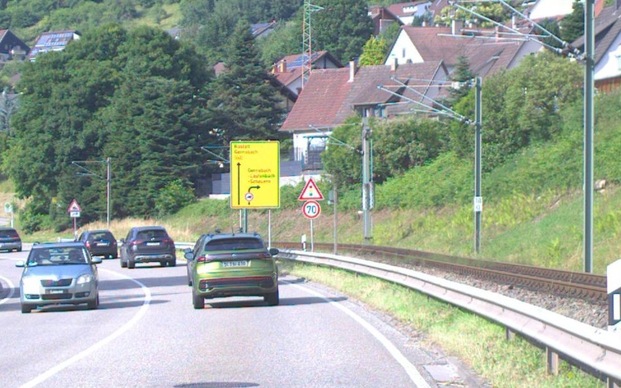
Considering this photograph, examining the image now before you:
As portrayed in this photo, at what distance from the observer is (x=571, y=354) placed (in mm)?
19910

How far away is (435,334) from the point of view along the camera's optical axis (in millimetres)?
29882

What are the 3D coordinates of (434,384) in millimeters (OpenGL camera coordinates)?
(1167, -1785, -20852)

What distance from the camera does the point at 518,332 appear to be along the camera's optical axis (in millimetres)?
24998

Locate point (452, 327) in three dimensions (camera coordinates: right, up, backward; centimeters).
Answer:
(181, -170, -2824)

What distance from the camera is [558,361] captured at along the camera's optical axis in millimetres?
20957

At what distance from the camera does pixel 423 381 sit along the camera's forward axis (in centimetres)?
2124

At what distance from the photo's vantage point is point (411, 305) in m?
36.4

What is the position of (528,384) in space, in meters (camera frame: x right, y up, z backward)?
(1.86, -1.62, -18.92)

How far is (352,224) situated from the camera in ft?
215

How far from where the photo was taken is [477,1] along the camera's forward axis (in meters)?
60.5

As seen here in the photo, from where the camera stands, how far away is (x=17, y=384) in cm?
2165
